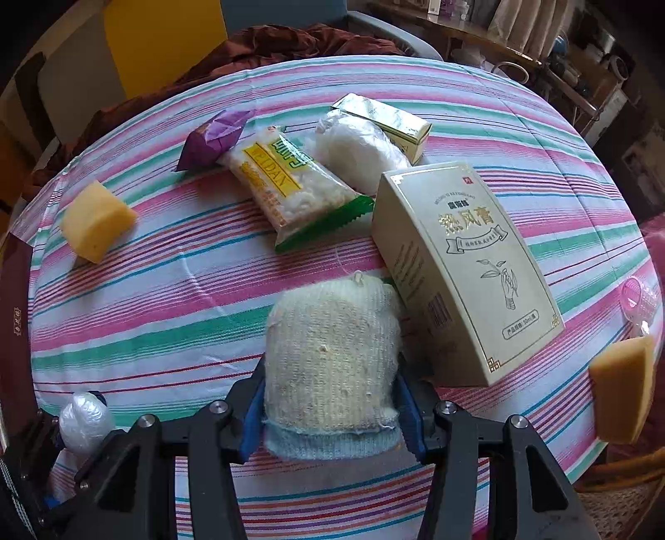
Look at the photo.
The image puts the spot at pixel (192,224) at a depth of 153 mm.
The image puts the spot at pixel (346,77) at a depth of 219 mm.
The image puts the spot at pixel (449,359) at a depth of 95 mm.
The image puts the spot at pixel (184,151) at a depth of 151 mm.
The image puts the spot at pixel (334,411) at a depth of 76 mm.
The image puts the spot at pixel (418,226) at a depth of 90 mm.
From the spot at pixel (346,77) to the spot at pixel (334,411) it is 319 mm.
